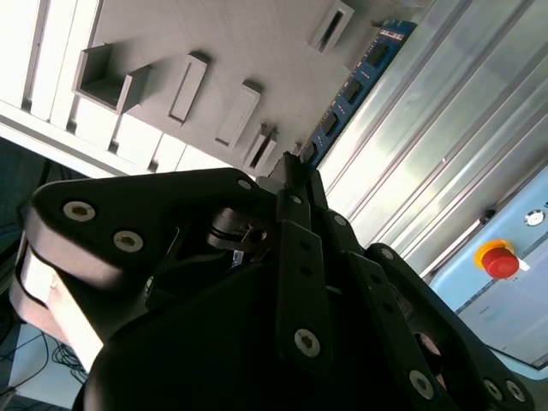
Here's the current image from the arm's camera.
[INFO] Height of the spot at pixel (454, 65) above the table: 0.0 centimetres.
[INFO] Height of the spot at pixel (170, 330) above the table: 24.8 centimetres.
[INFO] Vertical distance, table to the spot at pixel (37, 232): 23.2 centimetres.
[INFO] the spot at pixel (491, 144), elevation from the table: 0.0 centimetres.
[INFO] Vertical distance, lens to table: 29.0 centimetres.
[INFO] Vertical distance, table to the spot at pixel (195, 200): 20.5 centimetres.
